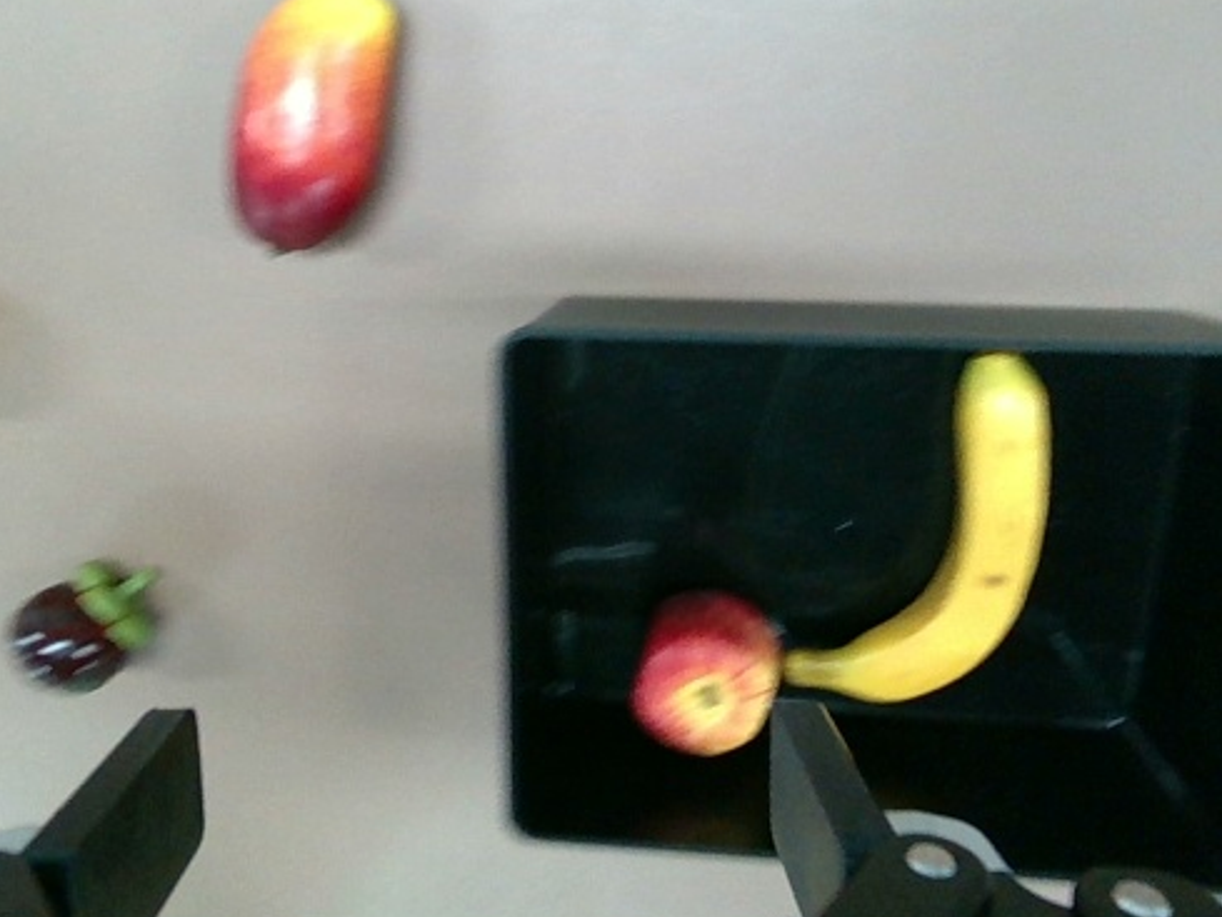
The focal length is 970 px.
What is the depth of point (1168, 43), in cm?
41.0
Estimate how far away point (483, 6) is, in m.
0.435
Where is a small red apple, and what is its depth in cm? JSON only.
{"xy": [713, 655], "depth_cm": 44.6}
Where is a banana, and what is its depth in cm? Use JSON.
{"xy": [953, 625], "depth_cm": 44.7}
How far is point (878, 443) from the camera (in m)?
0.472
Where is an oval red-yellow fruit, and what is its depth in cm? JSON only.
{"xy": [321, 61], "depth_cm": 40.0}
